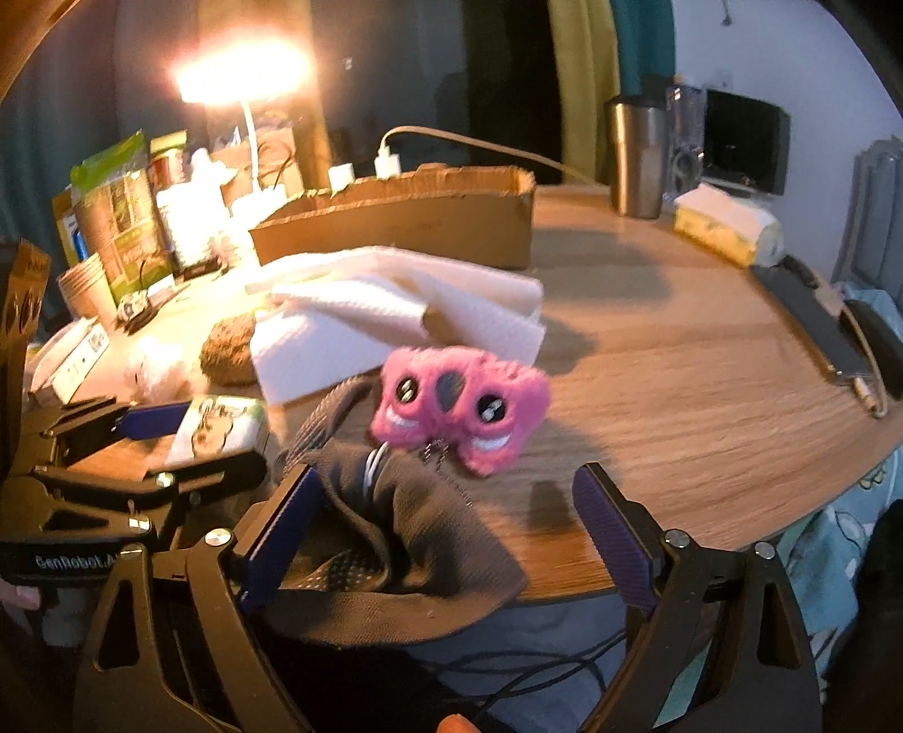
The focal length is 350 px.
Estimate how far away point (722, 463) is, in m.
0.120
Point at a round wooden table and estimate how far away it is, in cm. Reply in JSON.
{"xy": [678, 360], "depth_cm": 17.5}
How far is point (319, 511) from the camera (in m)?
0.111
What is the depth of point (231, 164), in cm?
41.7
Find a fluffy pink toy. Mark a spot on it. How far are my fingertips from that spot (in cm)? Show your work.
Where the fingertips would meet: at (448, 464), depth ≈ 12.9 cm
Fluffy pink toy: at (457, 412), depth ≈ 13.7 cm
Ahead = object depth - fingertip depth = 13.7 - 12.9 = 0.8 cm
Right of the fingertips ≈ 0.4 cm
Down from the fingertips ≈ -1.9 cm
Straight-line distance = √(ahead² + right² + down²) = √(0.8² + 0.4² + (-1.9)²) = 2.1 cm
